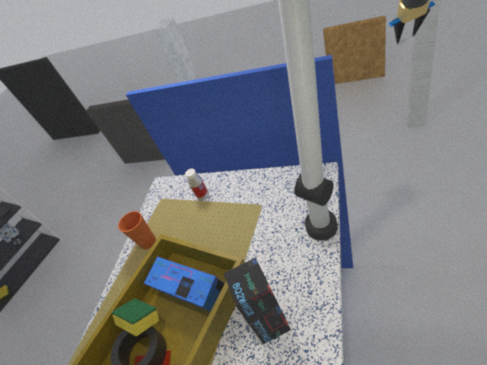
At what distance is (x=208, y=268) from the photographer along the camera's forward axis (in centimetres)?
88.5

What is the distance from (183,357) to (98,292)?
1.531 meters

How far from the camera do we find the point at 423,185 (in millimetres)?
1914

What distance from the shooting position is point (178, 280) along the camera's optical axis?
0.798m

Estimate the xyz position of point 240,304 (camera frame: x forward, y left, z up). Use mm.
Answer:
(582, 6, -212)

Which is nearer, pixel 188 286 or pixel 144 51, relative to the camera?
pixel 188 286

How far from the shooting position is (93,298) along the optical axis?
2.026 m

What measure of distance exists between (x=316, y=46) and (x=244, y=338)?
319.8 cm

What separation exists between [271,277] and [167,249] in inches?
11.98

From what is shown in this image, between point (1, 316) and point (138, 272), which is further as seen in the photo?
point (1, 316)

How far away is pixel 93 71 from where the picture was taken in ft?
15.273

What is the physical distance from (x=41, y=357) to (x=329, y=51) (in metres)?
2.784

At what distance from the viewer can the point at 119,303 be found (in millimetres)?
806

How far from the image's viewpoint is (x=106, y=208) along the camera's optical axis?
256.3 cm

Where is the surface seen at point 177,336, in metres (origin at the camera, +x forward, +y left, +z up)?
(0.781, 0.153, -0.359)

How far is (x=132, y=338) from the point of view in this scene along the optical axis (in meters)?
0.778

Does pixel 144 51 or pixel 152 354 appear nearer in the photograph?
pixel 152 354
